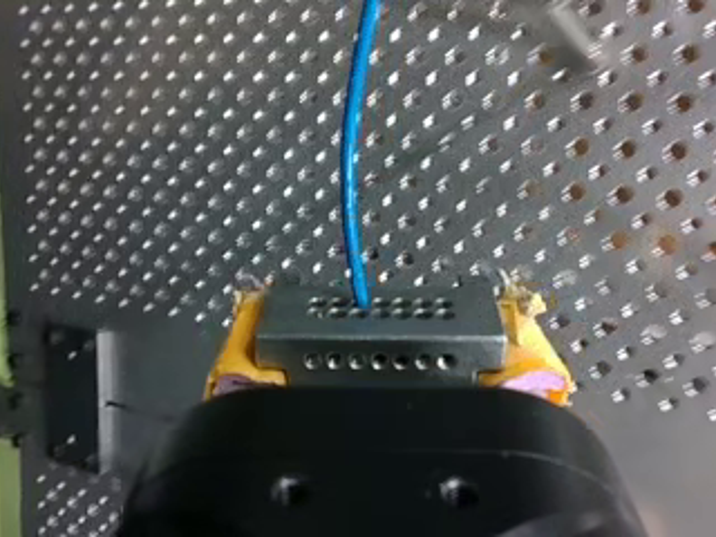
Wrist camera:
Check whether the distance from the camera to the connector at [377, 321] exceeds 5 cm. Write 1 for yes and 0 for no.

1

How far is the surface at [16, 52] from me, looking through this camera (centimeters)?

The depth is 44.4 cm.

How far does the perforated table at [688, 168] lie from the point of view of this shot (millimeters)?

281 mm or so.

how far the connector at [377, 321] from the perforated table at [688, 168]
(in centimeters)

Estimated: 22.1 cm.

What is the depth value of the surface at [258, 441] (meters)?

The depth is 0.078 m.

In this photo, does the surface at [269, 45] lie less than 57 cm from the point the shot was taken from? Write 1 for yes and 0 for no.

1

